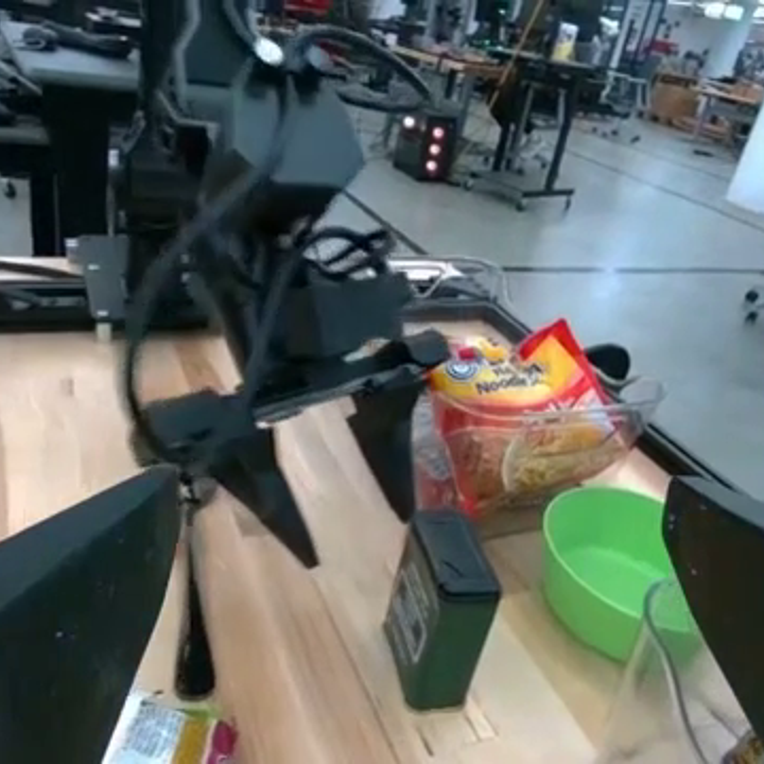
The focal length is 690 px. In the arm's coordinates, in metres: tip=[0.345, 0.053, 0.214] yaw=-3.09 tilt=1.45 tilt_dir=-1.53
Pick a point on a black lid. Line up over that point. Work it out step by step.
Black lid: at (440, 527)
Going straight down, the gripper lands: below the image
Gap right in the image ≈ 0.045 m
Gap up in the image ≈ 0.179 m
Image right, in the arm's axes = (cos(yaw), sin(yaw)) = (cos(-3.09), sin(-3.09)) = (-0.999, -0.052)
Image up, in the arm's axes = (-sin(yaw), cos(yaw)) = (0.052, -0.999)
Move = gap right × image right + gap up × image up = 0.045 × (-0.999, -0.052) + 0.179 × (0.052, -0.999) = (-0.036, -0.181) m
New position = tip + move = (0.345, 0.053) + (-0.036, -0.181) = (0.309, -0.128) m
Distance to move = √((-0.036)² + (-0.181)²) = 0.185 m
Lined up already (within 0.02 m)? 0.185 ≥ 0.02, so no
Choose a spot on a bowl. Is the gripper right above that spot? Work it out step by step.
Bowl: at (605, 561)
Going straight down, the gripper lands: below the image
Gap right in the image ≈ 0.179 m
Gap up in the image ≈ 0.262 m
Image right, in the arm's axes = (cos(yaw), sin(yaw)) = (cos(-3.09), sin(-3.09)) = (-0.999, -0.052)
Image up, in the arm's axes = (-sin(yaw), cos(yaw)) = (0.052, -0.999)
Move = gap right × image right + gap up × image up = 0.179 × (-0.999, -0.052) + 0.262 × (0.052, -0.999) = (-0.165, -0.271) m
New position = tip + move = (0.345, 0.053) + (-0.165, -0.271) = (0.180, -0.218) m
Distance to move = √((-0.165)² + (-0.271)²) = 0.317 m
Lined up (within 0.02 m)? 0.317 ≥ 0.02, so no
